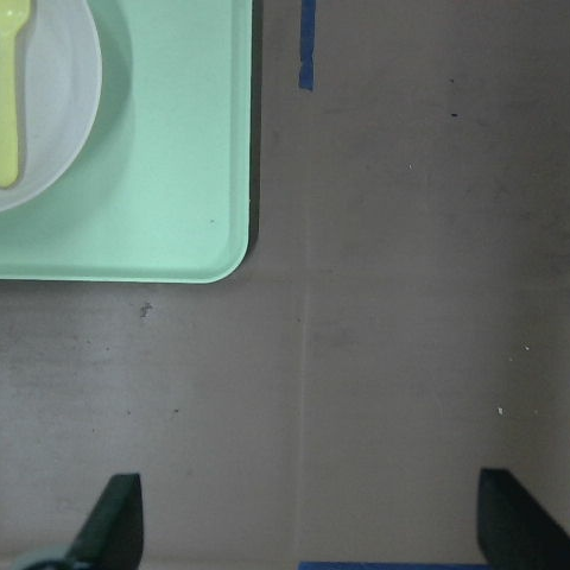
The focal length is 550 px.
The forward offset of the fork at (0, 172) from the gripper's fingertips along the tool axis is 241mm.
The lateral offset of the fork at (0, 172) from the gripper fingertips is 203mm to the left.
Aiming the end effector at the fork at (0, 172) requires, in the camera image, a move up.
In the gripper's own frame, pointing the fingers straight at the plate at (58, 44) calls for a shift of 160mm to the left and 203mm up.
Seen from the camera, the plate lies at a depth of 386mm.
